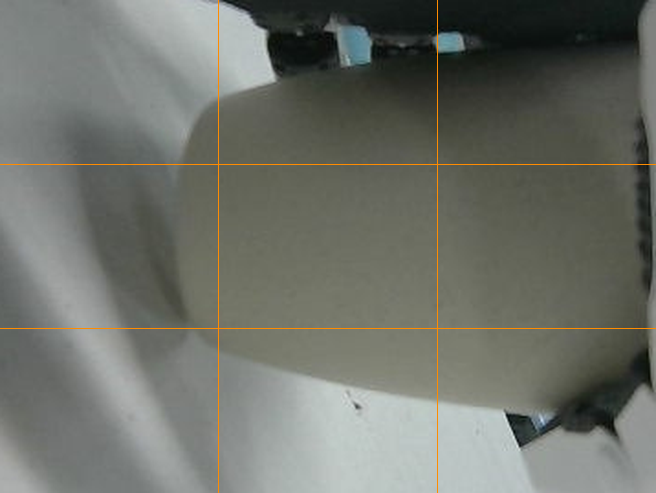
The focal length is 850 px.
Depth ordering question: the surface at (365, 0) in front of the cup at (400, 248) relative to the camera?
Yes.
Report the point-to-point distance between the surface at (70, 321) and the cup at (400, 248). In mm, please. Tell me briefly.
roughly 59 mm
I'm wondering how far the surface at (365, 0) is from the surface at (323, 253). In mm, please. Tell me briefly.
47 mm
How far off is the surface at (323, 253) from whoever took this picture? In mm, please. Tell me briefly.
The surface at (323, 253) sits about 132 mm away.
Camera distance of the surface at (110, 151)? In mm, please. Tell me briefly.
Estimated at 182 mm.
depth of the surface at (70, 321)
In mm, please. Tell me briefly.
It's roughly 146 mm from the lens.
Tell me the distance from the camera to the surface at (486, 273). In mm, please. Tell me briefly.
About 118 mm from the camera.
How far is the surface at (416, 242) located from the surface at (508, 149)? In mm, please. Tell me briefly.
Around 19 mm, point to point.
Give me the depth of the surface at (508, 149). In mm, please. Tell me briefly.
I'd estimate 117 mm.
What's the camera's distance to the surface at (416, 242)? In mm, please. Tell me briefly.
Somewhere near 123 mm.
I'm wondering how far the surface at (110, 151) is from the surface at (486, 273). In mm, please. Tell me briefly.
About 97 mm.
